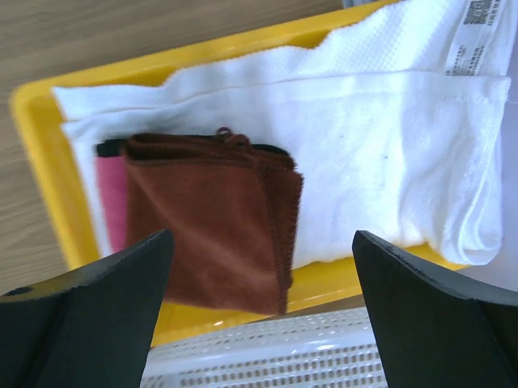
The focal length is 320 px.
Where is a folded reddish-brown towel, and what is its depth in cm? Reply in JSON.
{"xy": [206, 234], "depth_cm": 25.7}
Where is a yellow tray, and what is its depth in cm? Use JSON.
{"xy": [35, 154], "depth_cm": 26.0}
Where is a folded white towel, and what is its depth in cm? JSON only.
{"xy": [372, 145], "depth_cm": 29.5}
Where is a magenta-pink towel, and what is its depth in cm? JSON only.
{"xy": [109, 203], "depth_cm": 27.3}
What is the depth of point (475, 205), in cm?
26.6
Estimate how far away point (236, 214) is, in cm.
25.0
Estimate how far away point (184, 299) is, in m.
0.269
